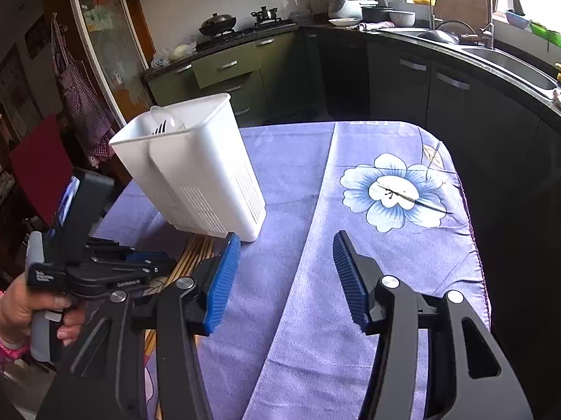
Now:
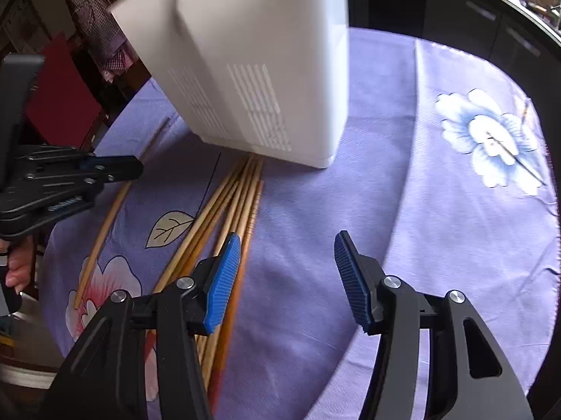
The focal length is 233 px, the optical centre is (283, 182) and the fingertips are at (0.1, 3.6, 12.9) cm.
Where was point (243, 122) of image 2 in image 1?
[196, 217]
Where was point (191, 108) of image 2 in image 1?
[165, 208]
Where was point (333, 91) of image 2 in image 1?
[238, 197]
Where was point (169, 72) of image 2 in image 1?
[151, 187]
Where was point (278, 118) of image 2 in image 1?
[214, 215]
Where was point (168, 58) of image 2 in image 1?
[149, 180]
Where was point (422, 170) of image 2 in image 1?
[320, 232]
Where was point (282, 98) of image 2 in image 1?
[211, 204]
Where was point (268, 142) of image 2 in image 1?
[214, 228]
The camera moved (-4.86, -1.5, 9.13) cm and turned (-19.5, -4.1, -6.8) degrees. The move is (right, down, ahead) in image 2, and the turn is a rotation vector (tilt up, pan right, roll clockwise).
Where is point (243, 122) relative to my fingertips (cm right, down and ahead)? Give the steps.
In image 1: (196, 217)
Lens distortion: too large to triangulate
Estimated depth ~ 14.7 cm
Right of the camera = (x - centre x) * depth / focal length = (243 - 283) * 14.7 / 233 = -2.5 cm
Down from the camera = (y - centre y) * depth / focal length = (122 - 182) * 14.7 / 233 = -3.8 cm
From the fingertips = (right, down, depth) - fingertips = (-2.5, -3.8, 14.7) - (0.1, 3.6, 12.9) = (-2.6, -7.4, 1.8) cm
Is that point where the fingertips would close? no
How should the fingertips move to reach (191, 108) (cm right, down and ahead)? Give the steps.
In image 1: (165, 208)
Lens distortion: too large to triangulate
Estimated depth ~ 15.5 cm
Right of the camera ~ -6.8 cm
Down from the camera ~ -5.5 cm
From the fingertips = (right, down, depth) - fingertips = (-6.8, -5.5, 15.5) - (0.1, 3.6, 12.9) = (-6.9, -9.1, 2.6) cm
Is that point where the fingertips would close? no
